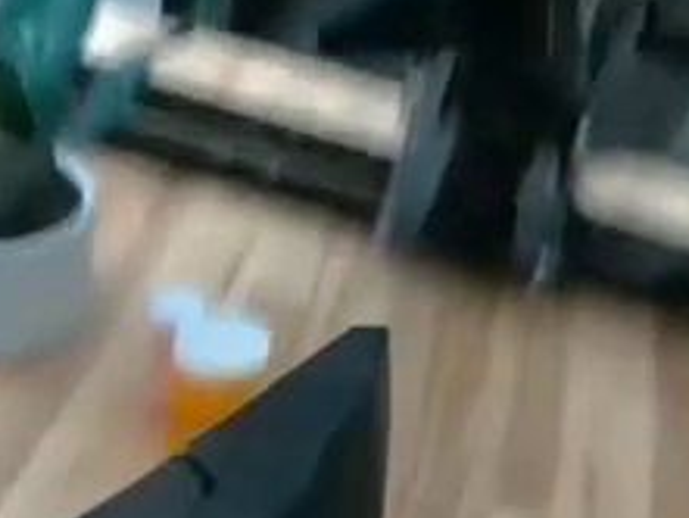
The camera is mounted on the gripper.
> Length of the straight line joining the point at (684, 1) and the point at (416, 416)?
A) 12.9 inches
B) 8.0 inches
C) 4.9 inches
D) 3.0 inches
A)
> Please tell me the depth of the point at (671, 188) as seen from the camera.
A) 15.9 inches
B) 5.1 inches
C) 9.0 inches
D) 28.2 inches
D)
> camera to the point at (166, 276) distance pls
A) 25.0 inches
B) 17.0 inches
A)
> How far is the point at (38, 494) from where the picture was taken?
A) 19.8 inches
B) 42.8 inches
C) 9.1 inches
A)
> Does the camera see the point at (416, 416) from a shorter distance than the point at (684, 1)?
A) Yes
B) No
B)
> Need the closer of the point at (531, 113) and the point at (275, 404) to the camera.
A) the point at (531, 113)
B) the point at (275, 404)
B)
> What is the true 3D distance from the point at (275, 404) to the point at (38, 494)?
A) 7.0 inches
B) 17.6 inches
C) 11.1 inches
D) 28.0 inches
B)
> What's the as-the-crow-flies distance from the point at (671, 188) to the point at (166, 276)?
A) 14.2 inches
B) 60.8 inches
C) 29.4 inches
D) 6.9 inches
A)
